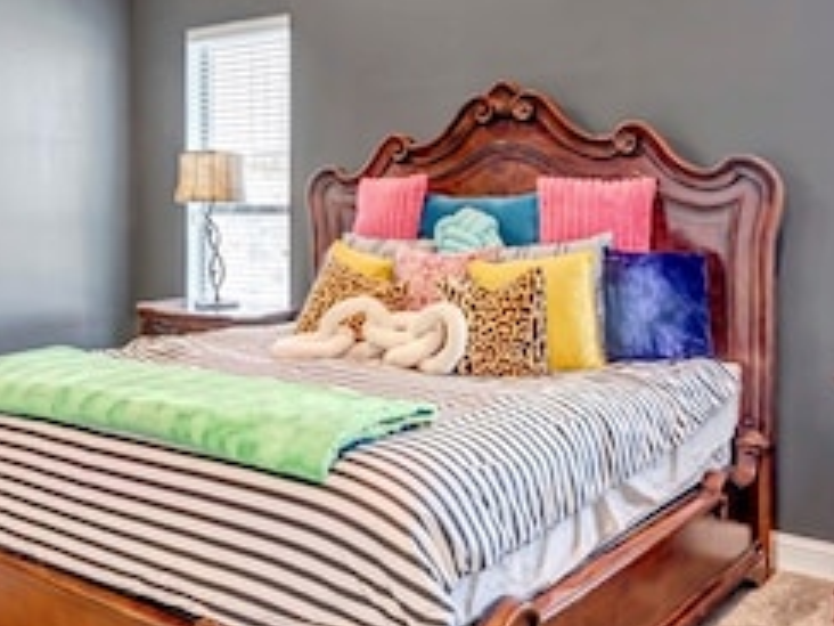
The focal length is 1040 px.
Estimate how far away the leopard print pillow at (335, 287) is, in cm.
378.9
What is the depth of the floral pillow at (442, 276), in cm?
357.4
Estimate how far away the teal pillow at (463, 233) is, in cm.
390.8
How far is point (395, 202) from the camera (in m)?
4.36
